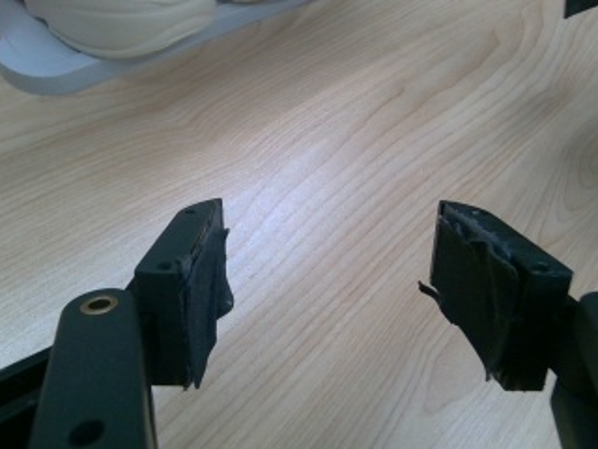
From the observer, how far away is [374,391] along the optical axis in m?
0.175

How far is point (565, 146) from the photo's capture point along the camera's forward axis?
29.5cm

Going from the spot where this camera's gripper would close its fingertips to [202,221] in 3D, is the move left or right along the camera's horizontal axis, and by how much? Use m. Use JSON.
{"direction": "left", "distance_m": 0.029}

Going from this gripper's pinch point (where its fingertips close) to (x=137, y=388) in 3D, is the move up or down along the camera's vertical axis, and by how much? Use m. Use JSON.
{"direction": "down", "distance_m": 0.019}

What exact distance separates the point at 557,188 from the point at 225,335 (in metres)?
0.239

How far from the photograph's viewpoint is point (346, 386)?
173 mm

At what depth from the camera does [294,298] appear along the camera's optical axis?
0.602 ft

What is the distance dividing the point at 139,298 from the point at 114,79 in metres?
0.177

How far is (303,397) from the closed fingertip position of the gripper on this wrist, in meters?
0.087

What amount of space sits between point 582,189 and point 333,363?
0.222m

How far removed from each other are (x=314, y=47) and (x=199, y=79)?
0.277ft

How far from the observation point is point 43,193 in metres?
0.171

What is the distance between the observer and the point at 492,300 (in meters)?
0.080

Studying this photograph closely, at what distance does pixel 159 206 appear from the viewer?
0.184 meters

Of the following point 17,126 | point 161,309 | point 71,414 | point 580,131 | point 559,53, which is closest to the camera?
point 71,414

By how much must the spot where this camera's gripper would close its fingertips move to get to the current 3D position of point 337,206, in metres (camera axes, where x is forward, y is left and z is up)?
(0.101, -0.013, 0.011)

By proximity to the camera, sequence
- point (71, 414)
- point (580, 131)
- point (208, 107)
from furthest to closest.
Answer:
point (580, 131)
point (208, 107)
point (71, 414)

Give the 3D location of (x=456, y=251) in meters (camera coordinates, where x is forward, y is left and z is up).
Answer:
(0.092, -0.035, -0.006)

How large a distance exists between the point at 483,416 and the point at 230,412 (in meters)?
0.115

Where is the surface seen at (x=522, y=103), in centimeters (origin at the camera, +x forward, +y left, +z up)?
(30.3, -16.6, 9.0)

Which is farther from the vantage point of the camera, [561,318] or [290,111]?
[290,111]

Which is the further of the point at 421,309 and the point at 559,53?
the point at 559,53

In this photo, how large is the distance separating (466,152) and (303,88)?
11.1cm

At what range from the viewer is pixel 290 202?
206mm

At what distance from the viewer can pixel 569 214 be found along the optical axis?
0.864ft

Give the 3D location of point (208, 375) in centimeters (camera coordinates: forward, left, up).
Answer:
(15.9, 3.6, -5.9)
